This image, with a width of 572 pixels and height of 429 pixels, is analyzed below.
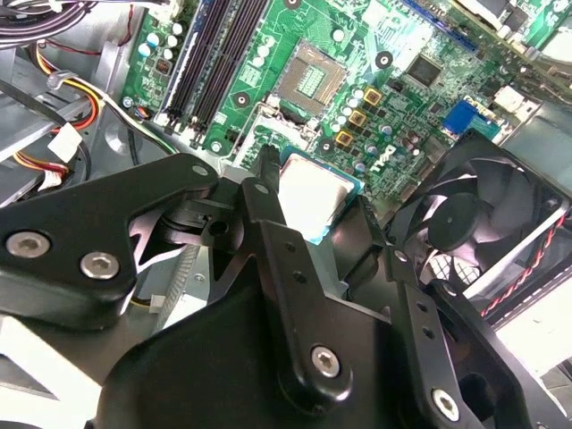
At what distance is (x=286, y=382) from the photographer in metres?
0.060

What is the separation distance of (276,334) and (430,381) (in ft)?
0.109

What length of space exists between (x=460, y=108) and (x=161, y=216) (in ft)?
0.803

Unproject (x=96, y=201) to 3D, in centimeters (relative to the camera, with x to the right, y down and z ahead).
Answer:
(-4.1, -0.2, 7.7)

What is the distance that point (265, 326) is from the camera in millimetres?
72

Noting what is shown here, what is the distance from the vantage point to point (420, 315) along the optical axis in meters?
0.090

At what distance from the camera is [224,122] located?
0.273 m

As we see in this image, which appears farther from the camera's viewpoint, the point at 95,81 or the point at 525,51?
the point at 95,81

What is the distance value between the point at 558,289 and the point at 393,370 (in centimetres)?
12.2

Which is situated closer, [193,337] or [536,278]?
[193,337]

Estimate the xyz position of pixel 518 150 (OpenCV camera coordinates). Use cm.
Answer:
(14.9, -4.0, 22.4)

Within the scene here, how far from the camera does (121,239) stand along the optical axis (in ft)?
0.234

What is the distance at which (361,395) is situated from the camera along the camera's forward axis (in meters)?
0.068

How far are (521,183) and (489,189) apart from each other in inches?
0.90

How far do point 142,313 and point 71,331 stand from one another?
22.4cm

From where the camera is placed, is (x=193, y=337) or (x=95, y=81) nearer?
(x=193, y=337)

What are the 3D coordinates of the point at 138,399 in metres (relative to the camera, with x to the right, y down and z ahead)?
(-0.021, 0.027, 0.050)

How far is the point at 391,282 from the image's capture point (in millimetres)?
105

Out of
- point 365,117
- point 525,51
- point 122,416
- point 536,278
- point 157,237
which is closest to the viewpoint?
point 122,416

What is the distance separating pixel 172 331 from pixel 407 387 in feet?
0.156

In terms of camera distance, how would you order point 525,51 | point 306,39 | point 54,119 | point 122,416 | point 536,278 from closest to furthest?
1. point 122,416
2. point 536,278
3. point 525,51
4. point 54,119
5. point 306,39

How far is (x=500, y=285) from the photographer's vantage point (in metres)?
0.168

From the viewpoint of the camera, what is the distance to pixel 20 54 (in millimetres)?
235
